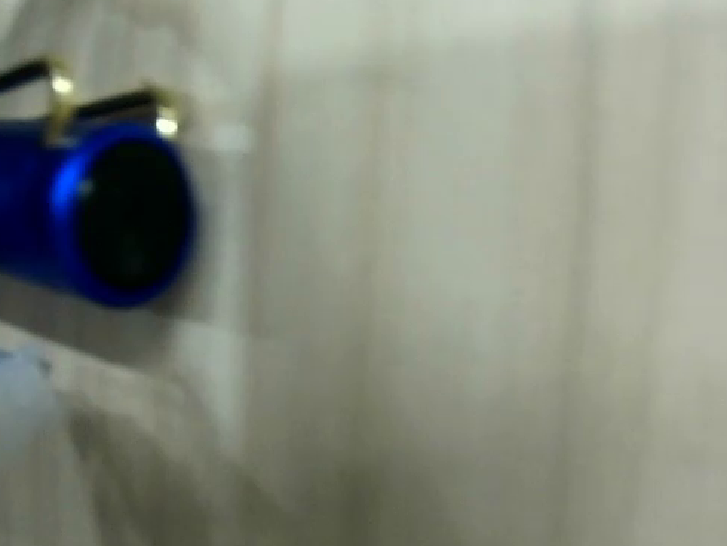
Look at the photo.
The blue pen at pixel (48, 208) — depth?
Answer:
About 55 mm.
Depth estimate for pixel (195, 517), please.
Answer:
I'd say 69 mm.
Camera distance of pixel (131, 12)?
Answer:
It's about 72 mm away.
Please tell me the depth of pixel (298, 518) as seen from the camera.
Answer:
Its depth is about 62 mm.
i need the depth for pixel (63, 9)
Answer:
79 mm.
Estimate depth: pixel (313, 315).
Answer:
Pixel (313, 315) sits about 61 mm away.
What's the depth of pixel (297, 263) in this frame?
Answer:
The depth is 62 mm.
